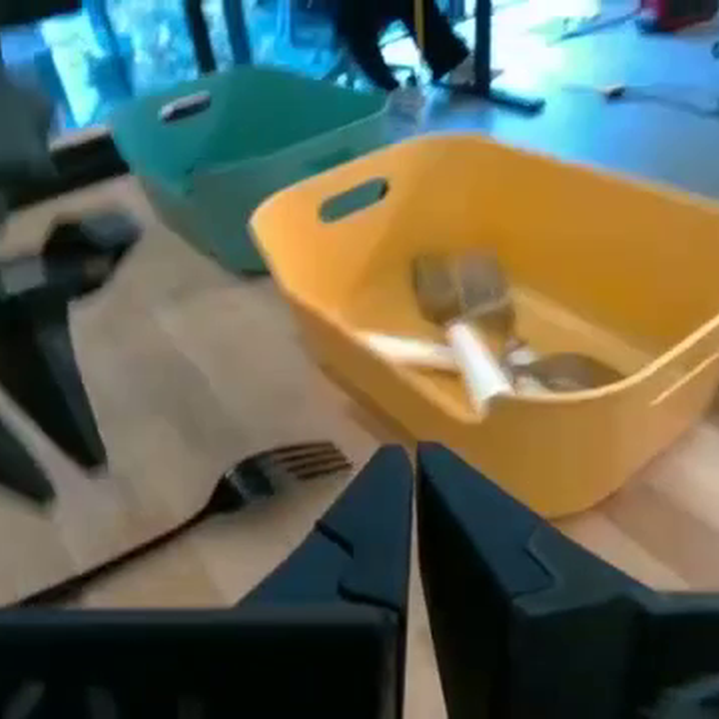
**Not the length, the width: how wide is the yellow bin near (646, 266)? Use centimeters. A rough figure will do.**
About 21cm, judging by the image.

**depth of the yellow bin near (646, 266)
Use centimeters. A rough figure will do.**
The yellow bin near (646, 266) sits about 29cm away.

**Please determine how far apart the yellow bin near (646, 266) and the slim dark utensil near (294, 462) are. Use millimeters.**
I get 181mm.

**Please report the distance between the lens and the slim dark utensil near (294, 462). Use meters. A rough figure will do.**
It's 0.29m away.

